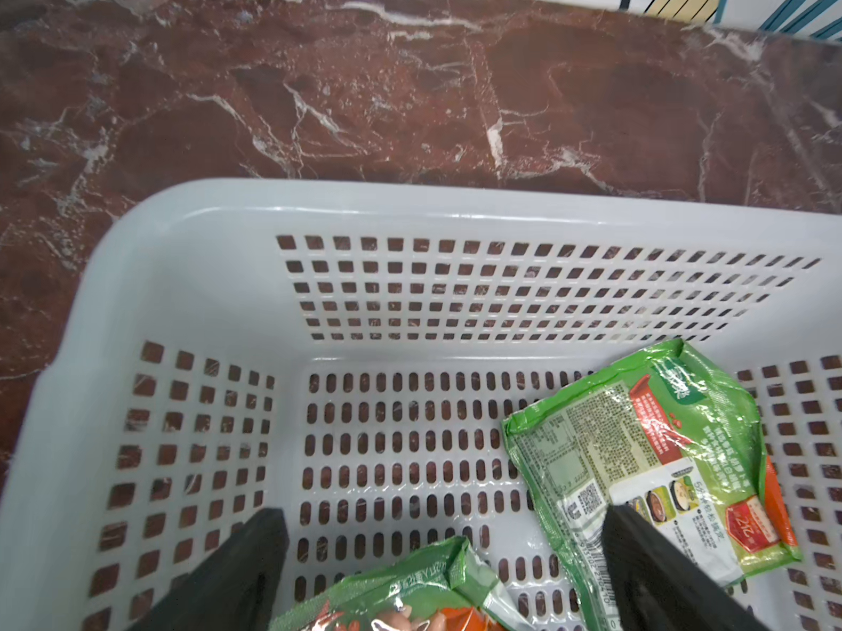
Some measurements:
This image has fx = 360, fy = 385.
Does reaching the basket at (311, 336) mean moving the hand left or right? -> Left.
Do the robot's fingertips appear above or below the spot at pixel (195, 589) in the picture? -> Above.
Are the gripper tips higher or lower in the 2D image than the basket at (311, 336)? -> Lower.
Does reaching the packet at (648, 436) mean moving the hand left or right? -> Right.
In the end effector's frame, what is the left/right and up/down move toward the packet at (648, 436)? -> Right 126 millimeters, then down 71 millimeters.
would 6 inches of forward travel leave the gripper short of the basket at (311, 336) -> No.
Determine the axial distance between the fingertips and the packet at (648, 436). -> Approximately 103 millimeters.
